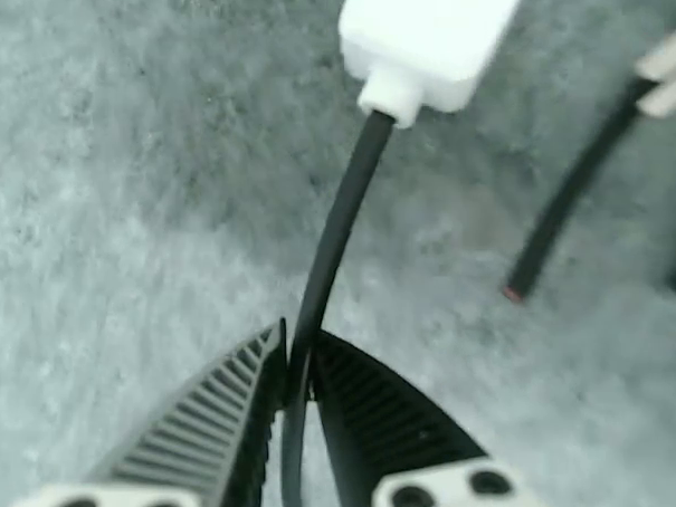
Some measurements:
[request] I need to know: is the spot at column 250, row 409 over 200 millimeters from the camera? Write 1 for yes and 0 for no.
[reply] 0
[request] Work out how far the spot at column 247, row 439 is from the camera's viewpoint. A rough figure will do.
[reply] about 91 millimeters
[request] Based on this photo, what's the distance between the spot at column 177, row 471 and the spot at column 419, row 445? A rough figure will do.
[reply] about 40 millimeters
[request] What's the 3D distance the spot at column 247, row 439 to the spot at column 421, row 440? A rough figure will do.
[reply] about 31 millimeters
